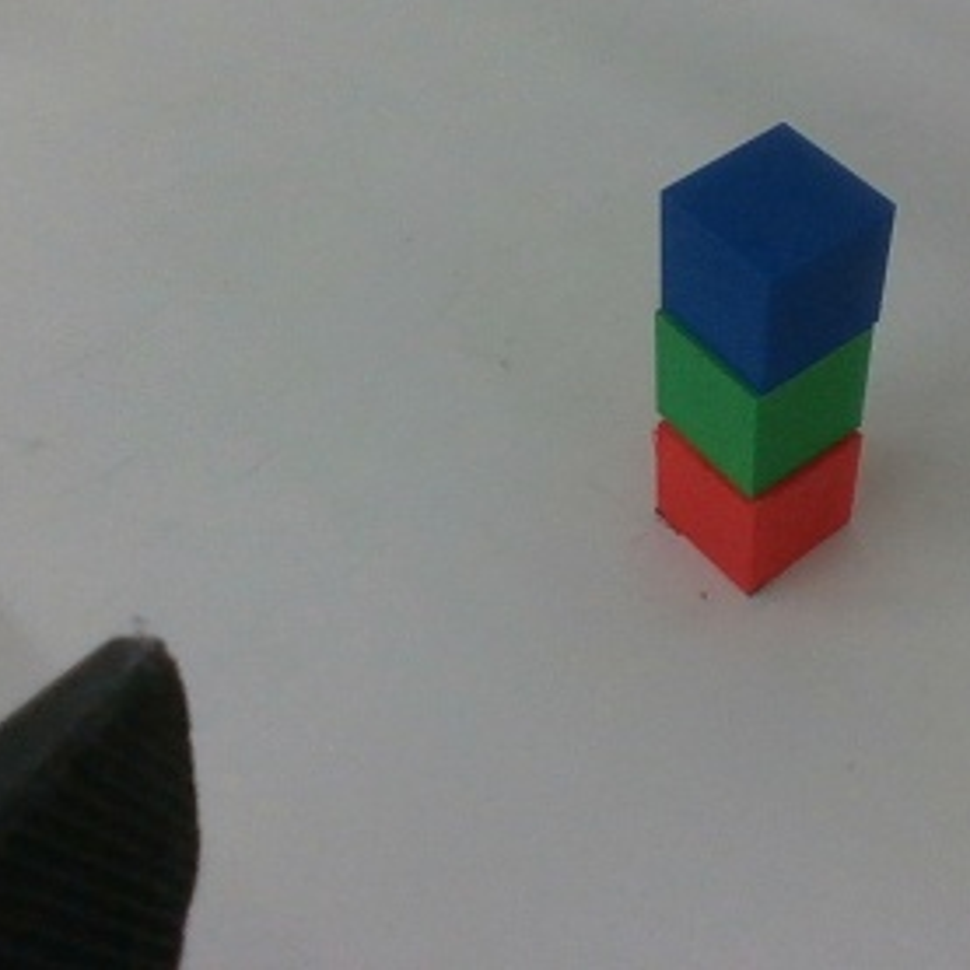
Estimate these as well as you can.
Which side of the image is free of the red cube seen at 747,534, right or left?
Left.
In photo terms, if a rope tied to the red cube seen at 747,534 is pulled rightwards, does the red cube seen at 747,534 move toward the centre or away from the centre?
Away from the centre.
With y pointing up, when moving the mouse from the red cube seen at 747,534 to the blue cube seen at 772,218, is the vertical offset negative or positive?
Positive.
